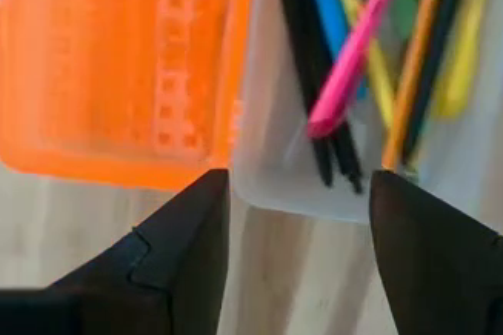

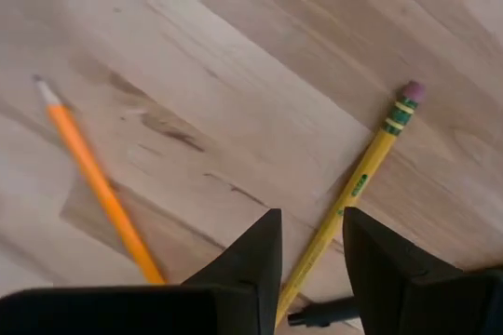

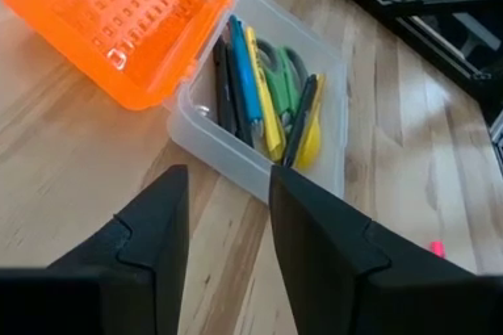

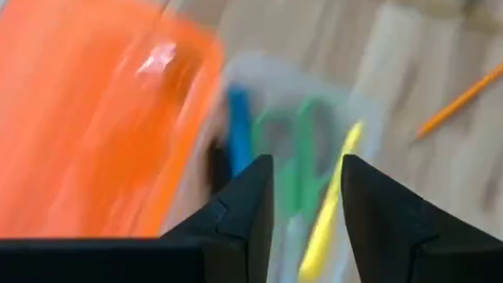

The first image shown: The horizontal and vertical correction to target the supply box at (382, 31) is 2.2 inches right and 0.1 inches up.
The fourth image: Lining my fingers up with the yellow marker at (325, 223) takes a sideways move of 1.0 inches right.
